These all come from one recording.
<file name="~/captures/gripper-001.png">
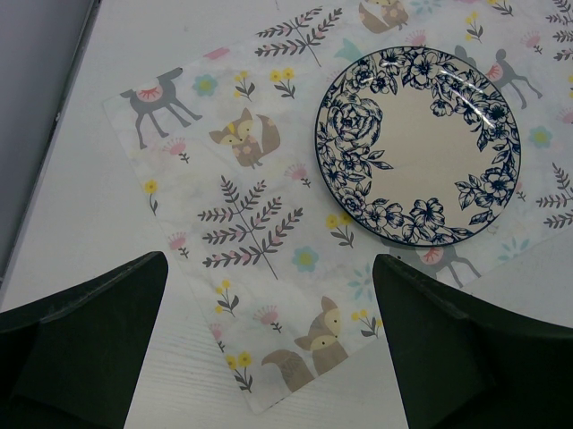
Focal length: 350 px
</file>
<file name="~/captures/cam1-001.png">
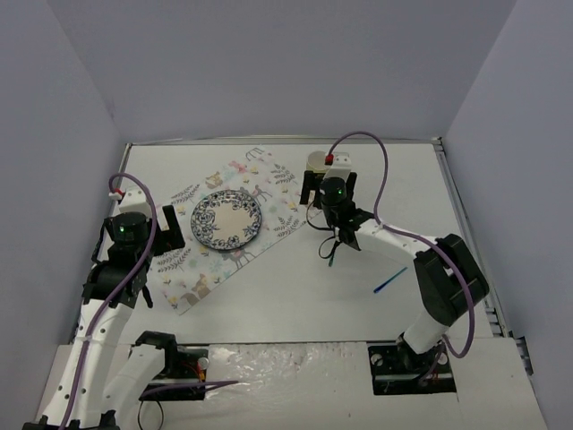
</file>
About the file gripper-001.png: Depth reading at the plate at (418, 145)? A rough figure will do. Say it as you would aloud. Thirty-seven centimetres.
